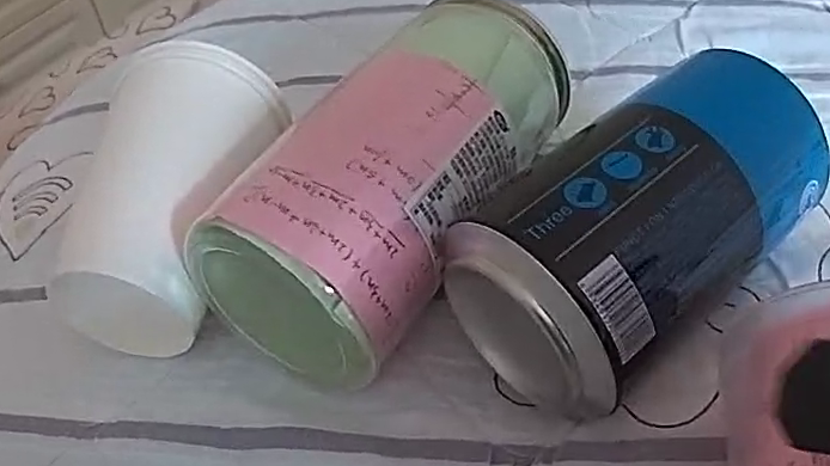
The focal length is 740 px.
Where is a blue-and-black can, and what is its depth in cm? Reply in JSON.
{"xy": [638, 224], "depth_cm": 17.7}
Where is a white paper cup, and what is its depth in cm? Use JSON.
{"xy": [193, 110], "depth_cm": 22.5}
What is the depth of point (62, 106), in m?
0.354
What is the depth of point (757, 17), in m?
0.343
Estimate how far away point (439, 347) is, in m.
0.229
